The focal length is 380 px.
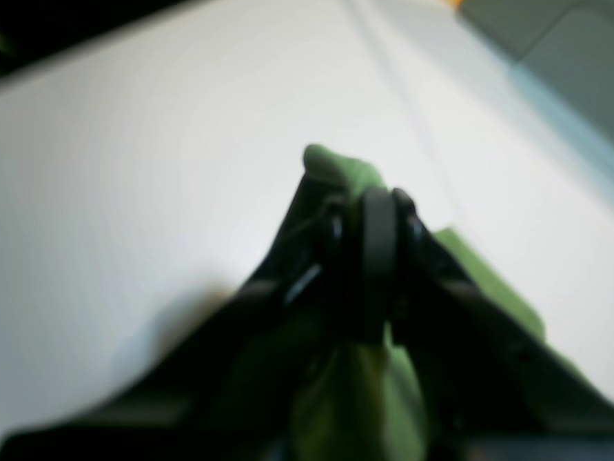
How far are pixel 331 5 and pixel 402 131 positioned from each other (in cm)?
16.4

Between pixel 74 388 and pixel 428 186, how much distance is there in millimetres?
271

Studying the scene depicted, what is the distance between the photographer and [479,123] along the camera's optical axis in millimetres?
377

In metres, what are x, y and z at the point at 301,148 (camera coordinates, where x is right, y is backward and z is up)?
(-0.003, -0.294, 0.064)

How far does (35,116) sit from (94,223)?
0.079 meters

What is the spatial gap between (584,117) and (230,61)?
1.405 ft

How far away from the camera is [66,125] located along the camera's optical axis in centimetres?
25.0

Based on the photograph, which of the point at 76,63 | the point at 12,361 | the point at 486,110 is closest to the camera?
the point at 12,361

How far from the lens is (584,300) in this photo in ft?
1.010

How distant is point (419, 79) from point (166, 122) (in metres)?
0.251

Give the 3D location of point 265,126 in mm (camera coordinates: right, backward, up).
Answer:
(-30, -294, 79)

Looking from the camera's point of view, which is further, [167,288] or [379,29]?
[379,29]

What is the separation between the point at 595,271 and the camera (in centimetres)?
33.0

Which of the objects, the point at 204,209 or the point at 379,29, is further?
the point at 379,29

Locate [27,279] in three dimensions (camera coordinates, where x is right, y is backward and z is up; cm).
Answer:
(-13.7, -20.6, -2.5)

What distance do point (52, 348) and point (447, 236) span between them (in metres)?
0.261

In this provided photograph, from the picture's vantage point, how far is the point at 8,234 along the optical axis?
21.3 centimetres

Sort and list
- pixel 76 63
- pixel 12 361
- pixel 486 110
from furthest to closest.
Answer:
pixel 486 110 → pixel 76 63 → pixel 12 361

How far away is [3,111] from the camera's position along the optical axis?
243 mm

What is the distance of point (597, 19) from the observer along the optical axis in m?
0.367

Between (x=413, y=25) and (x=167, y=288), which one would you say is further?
(x=413, y=25)

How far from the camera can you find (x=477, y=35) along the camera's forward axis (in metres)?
0.458

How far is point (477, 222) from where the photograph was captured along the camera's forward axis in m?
0.312
